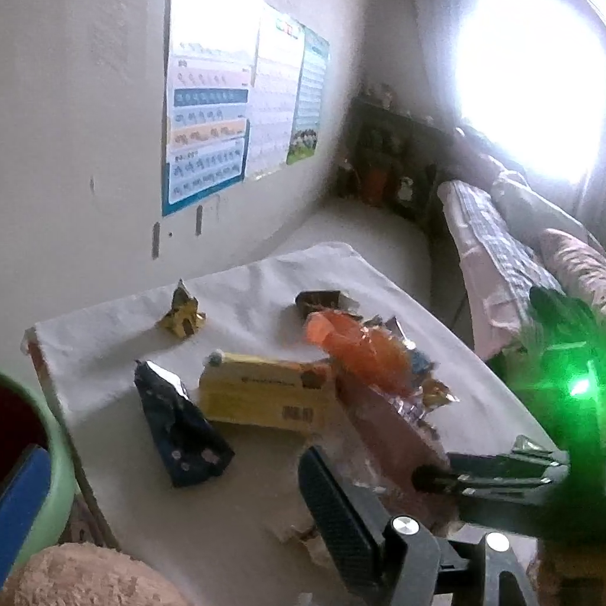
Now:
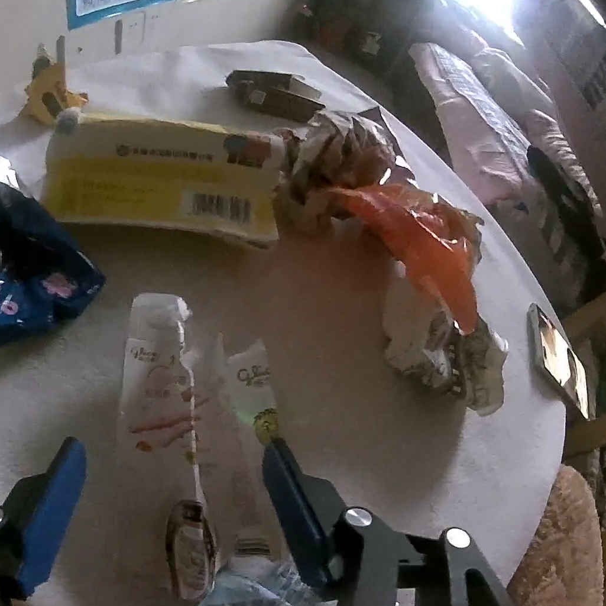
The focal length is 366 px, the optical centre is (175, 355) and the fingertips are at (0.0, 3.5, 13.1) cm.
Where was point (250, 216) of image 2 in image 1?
[313, 418]
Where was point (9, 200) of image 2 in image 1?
[182, 405]
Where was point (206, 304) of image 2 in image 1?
[288, 469]
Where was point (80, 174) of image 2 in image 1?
[220, 391]
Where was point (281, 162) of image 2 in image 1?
[330, 383]
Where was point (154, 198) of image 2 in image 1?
[261, 408]
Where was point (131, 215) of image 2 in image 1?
[249, 418]
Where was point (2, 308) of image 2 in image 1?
[181, 467]
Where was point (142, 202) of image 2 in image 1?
[254, 410]
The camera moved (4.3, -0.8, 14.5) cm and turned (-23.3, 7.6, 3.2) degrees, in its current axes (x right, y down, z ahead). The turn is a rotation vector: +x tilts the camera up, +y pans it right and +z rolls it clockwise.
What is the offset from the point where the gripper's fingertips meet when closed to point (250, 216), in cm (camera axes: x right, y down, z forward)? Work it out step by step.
In image 1: (313, 418)
Lens distortion: too large to triangulate
Depth by eye: about 17.5 cm
Right of the camera: about 3.9 cm
Down from the camera: about -7.1 cm
From the fingertips = (right, down, depth) - fingertips = (3.9, -7.1, 17.5) - (0.0, 3.5, 13.1) = (3.9, -10.6, 4.4) cm
Between the fingers? no
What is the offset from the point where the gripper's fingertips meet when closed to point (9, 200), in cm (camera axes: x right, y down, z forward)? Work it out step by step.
In image 1: (182, 405)
Lens distortion: too large to triangulate
Depth by eye: about 14.5 cm
Right of the camera: about -7.6 cm
Down from the camera: about -7.1 cm
From the fingertips = (right, down, depth) - fingertips = (-7.6, -7.1, 14.5) - (0.0, 3.5, 13.1) = (-7.6, -10.6, 1.4) cm
Between the fingers? no
